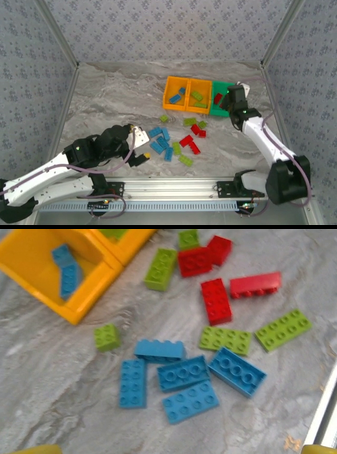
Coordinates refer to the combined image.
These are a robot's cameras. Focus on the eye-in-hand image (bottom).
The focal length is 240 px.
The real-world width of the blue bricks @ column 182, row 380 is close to 3 cm.
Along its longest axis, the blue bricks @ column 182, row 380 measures 6 cm.
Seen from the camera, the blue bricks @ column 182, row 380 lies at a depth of 30 cm.
